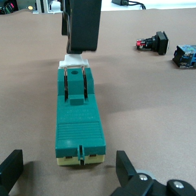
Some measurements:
The lateral and vertical move bringing the gripper in line with the load switch at (79, 122) is 0.01 meters right and 0.04 meters up.
Relative to the camera, the load switch at (79, 122) sits at a depth of 0.15 meters.
